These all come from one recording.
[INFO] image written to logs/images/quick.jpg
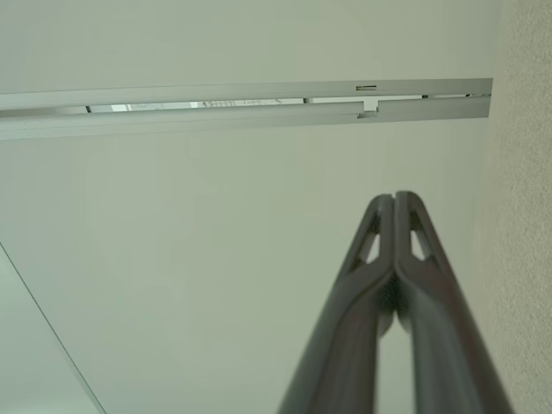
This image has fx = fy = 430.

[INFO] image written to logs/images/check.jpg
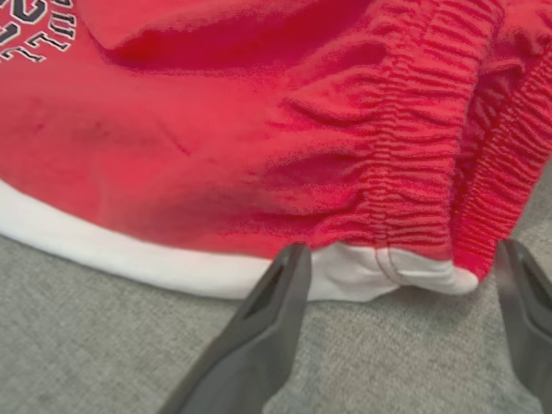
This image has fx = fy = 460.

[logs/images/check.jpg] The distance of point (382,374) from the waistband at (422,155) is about 5 cm.
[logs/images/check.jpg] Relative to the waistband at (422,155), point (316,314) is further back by 3 cm.
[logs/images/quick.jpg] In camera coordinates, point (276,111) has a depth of 75 cm.
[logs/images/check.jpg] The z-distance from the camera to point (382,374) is 11 cm.
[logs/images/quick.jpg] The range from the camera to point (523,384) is 32 cm.
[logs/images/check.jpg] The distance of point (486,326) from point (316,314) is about 5 cm.
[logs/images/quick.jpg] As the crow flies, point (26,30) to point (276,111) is 40 cm.
